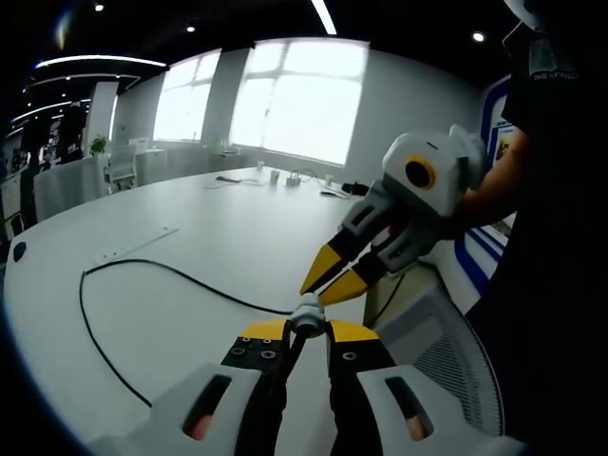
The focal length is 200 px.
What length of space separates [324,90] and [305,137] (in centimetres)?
70.3

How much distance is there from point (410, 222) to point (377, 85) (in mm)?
2562

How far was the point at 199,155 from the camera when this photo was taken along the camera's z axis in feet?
5.87

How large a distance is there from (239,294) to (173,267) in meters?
0.18

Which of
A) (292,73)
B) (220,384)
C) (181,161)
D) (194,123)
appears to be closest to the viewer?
(220,384)

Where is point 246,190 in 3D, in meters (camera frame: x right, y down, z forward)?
(-0.350, -0.227, 1.089)

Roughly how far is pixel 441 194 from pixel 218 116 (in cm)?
354.6

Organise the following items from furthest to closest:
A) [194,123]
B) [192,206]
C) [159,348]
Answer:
[194,123], [192,206], [159,348]

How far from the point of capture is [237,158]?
2.60 meters

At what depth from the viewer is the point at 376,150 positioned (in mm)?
2161

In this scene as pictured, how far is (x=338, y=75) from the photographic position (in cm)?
201.6

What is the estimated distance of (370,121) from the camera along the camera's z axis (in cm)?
206.5

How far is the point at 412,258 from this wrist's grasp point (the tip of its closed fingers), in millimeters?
99

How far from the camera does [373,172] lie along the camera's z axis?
225.8cm

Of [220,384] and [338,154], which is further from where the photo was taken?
[338,154]

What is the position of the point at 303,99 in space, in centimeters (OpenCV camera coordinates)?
(-6.2, -175.2, 227.6)

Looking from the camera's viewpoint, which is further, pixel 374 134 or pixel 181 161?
pixel 374 134

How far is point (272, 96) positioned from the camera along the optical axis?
238.6 centimetres

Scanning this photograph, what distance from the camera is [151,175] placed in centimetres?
263.2

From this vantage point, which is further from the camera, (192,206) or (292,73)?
(292,73)

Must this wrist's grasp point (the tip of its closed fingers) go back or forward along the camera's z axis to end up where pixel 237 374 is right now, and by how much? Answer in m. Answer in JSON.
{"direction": "back", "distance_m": 0.060}

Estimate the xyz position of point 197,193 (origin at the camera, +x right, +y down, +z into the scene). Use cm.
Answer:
(-55.9, -18.7, 89.2)

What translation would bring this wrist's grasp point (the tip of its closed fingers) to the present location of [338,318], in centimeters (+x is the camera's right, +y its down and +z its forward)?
(5.8, 11.8, 25.7)

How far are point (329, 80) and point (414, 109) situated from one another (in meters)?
1.15

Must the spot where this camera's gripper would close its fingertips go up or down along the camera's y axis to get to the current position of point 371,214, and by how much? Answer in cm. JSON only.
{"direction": "up", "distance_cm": 7.4}

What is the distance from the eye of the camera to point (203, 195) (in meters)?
0.89

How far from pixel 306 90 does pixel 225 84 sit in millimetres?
1488
